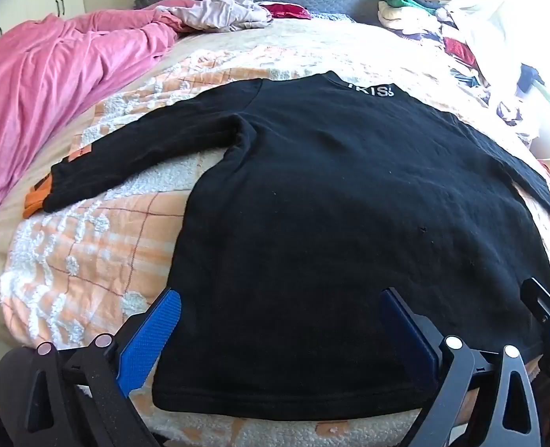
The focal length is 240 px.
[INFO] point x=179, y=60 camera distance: 21.6 in
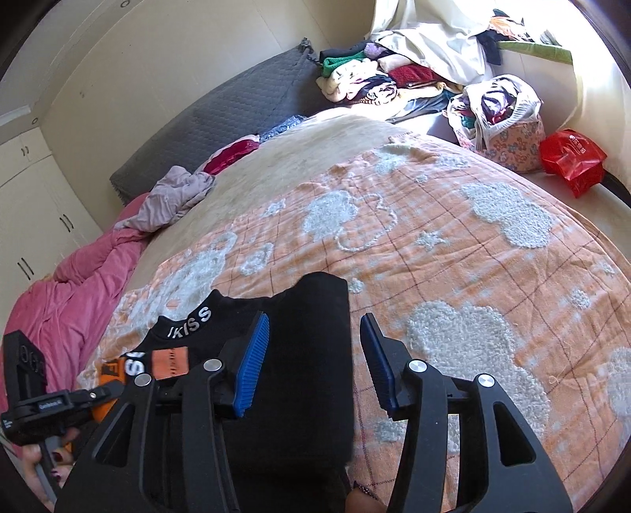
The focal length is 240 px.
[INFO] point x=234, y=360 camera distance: 3.2 in
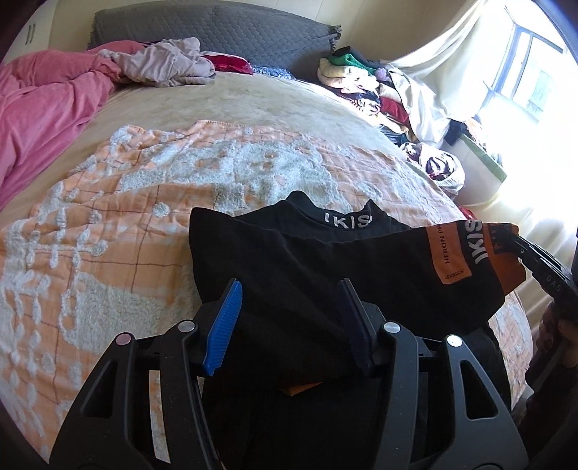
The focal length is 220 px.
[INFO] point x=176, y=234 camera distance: 8.5 in
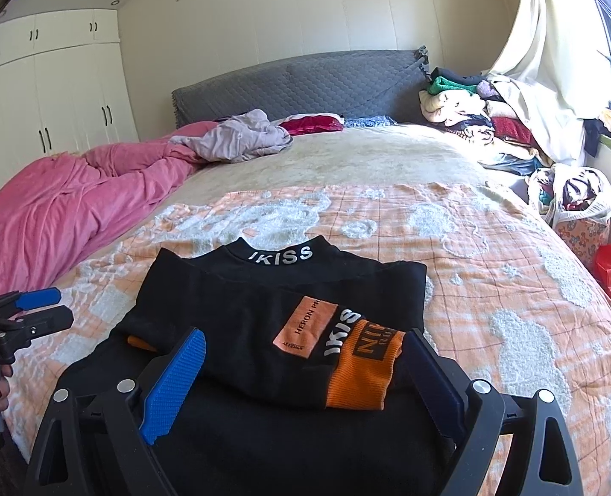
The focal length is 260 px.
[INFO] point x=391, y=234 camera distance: 16.3 in
